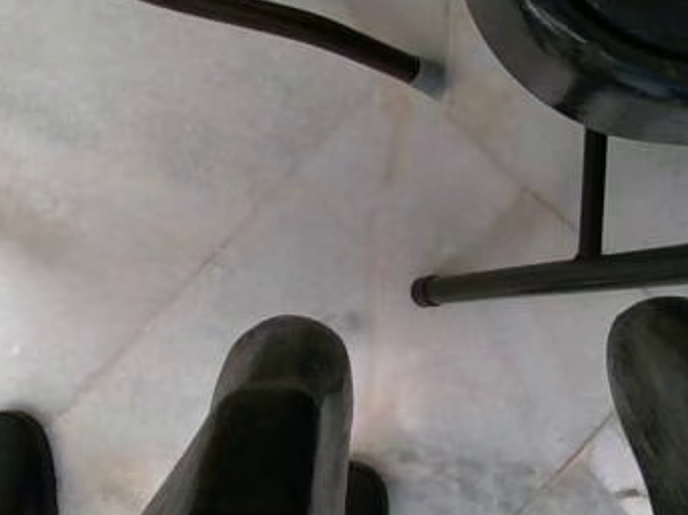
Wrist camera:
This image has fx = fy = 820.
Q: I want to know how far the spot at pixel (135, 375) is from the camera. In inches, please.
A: About 25.9 in
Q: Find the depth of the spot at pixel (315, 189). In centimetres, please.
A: About 66.5 cm
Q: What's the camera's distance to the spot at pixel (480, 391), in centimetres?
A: About 63.8 cm
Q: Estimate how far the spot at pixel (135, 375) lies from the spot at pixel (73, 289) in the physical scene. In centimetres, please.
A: About 8.7 cm
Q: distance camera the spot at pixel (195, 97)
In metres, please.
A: About 0.681 m
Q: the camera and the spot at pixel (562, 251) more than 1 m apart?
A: No
